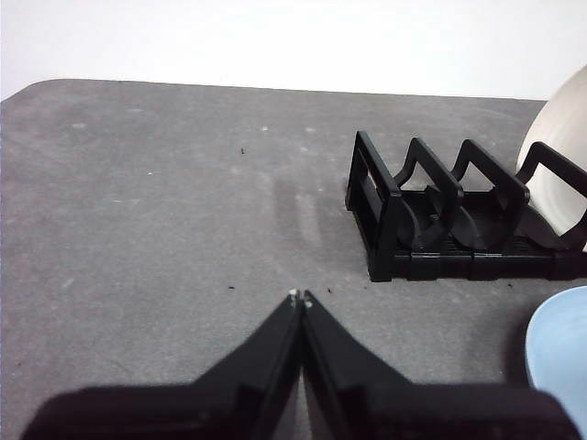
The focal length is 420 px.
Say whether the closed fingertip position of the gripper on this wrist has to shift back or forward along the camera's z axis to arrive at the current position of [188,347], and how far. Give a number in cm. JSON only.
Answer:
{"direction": "forward", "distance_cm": 12.6}

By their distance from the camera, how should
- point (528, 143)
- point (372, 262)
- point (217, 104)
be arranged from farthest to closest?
point (217, 104) > point (528, 143) > point (372, 262)

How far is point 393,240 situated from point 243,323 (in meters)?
0.123

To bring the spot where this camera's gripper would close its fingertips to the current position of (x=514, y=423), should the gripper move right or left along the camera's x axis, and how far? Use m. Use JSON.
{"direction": "right", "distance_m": 0.027}

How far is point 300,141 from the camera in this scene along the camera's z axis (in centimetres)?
55.1

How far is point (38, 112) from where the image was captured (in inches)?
22.31

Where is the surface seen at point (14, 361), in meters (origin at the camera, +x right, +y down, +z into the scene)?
(-0.166, 0.082, 0.242)

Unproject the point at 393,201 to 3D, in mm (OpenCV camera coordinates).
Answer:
(64, -13, 287)

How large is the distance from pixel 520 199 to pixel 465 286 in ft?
0.255

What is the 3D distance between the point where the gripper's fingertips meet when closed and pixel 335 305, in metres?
0.173

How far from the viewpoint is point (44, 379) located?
23.4 centimetres

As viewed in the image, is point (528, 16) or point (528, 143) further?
point (528, 16)

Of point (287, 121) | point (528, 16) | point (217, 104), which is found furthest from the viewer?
point (528, 16)

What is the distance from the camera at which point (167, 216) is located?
1.237ft

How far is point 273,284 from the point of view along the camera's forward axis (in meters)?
0.313

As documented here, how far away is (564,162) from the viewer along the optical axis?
36.0 centimetres

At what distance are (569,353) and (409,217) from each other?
150mm

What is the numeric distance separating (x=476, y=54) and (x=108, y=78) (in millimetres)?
650

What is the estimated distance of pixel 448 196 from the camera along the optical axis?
1.023 feet

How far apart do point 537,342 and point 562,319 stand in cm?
3.9

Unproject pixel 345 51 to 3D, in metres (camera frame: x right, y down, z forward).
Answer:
(0.079, -0.297, 0.733)

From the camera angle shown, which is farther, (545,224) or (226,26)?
(226,26)

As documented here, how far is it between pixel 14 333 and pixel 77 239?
9.8 cm

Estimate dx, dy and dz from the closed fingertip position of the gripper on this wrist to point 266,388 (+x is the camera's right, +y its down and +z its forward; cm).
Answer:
(-0.6, 0.4, -5.5)

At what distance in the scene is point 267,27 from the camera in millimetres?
699

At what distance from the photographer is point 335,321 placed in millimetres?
107

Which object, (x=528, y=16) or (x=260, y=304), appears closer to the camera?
(x=260, y=304)
